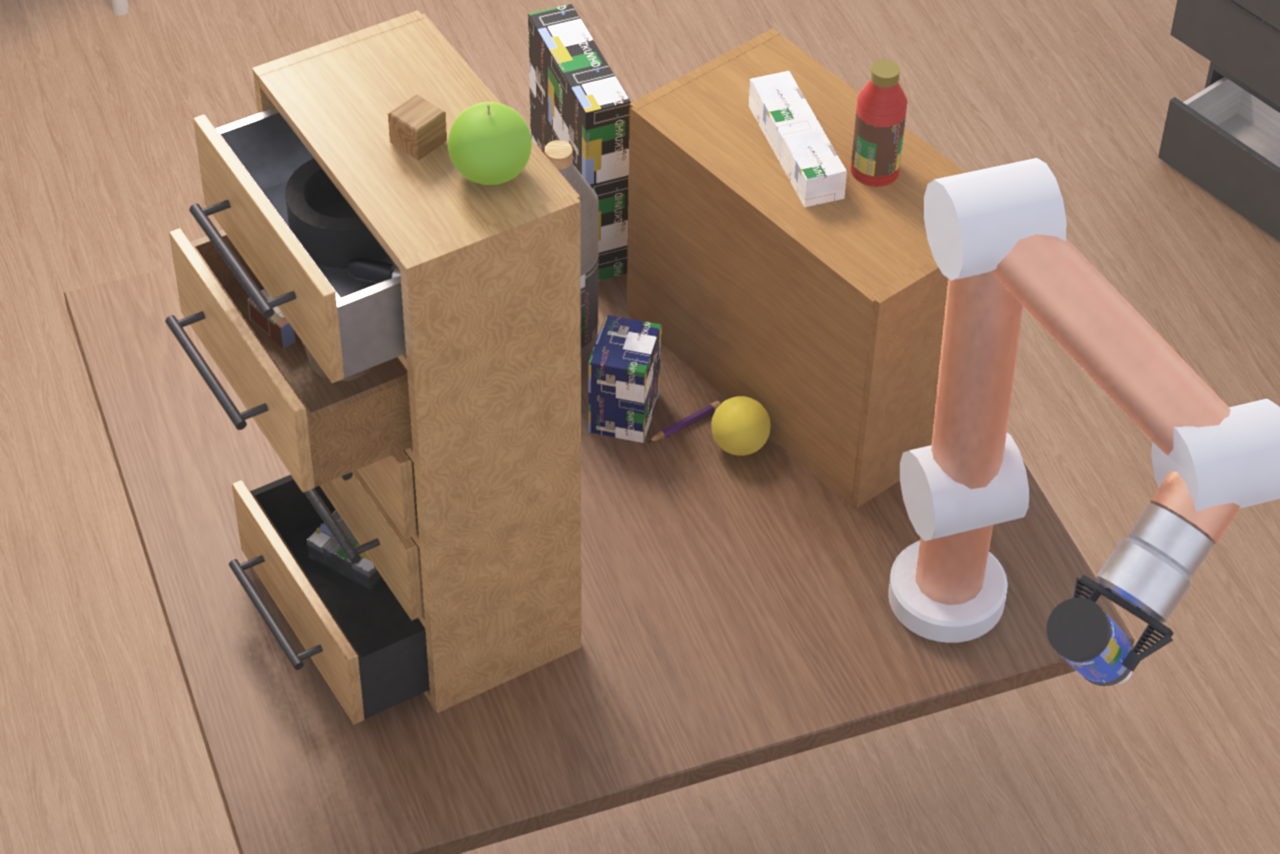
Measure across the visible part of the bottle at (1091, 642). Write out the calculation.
Real size ≈ 5.5 cm
Edge pixels: (1070, 664), (1113, 621)
Size in the image = √((1113 - 1070)² + (664 - 621)²) = 61 px
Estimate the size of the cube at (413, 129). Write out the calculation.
Real size ≈ 5.4 cm
Edge pixels: (393, 143), (442, 110)
Size in the image = √((442 - 393)² + (143 - 110)²) = 59 px
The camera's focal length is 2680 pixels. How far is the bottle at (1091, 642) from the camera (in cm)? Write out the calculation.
Depth = focal length × real size / size in the image = 2680 × 5.5 / 61 = 241.6 cm
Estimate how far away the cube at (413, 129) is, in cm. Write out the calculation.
Depth = focal length × real size / size in the image = 2680 × 5.4 / 59 = 245.3 cm
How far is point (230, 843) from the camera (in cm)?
361.8
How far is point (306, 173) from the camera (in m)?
2.513
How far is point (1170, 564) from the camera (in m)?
2.471
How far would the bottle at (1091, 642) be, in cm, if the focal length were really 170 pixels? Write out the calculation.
Depth = focal length × real size / size in the image = 170 × 5.5 / 61 = 15.3 cm
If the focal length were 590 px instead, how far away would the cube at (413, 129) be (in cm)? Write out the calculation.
Depth = focal length × real size / size in the image = 590 × 5.4 / 59 = 54.0 cm
